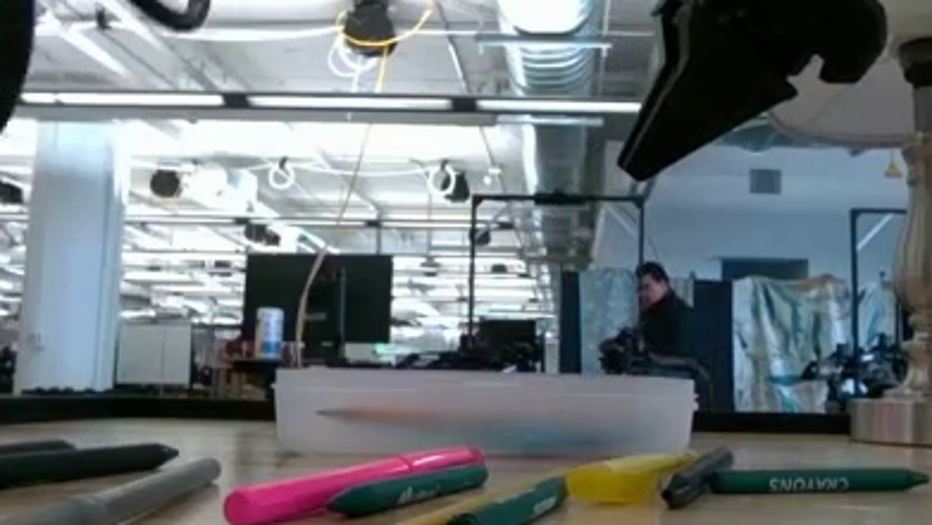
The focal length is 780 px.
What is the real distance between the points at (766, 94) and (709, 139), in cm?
3.1
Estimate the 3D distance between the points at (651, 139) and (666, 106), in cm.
1.6
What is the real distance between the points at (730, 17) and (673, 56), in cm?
6.5
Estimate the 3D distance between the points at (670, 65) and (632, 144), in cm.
4.2
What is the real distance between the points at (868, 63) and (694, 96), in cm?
8.2
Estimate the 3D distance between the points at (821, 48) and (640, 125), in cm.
11.9
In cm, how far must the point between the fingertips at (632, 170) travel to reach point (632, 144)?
1.6
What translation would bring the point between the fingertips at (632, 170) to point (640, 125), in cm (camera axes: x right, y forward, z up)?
0.4, 0.6, 2.3
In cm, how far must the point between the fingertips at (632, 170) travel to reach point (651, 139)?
2.6
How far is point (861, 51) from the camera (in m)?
0.277
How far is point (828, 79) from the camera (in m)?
0.301
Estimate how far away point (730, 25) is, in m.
0.317
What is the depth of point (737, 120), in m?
0.345
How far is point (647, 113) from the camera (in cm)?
38.2
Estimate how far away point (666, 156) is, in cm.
35.7
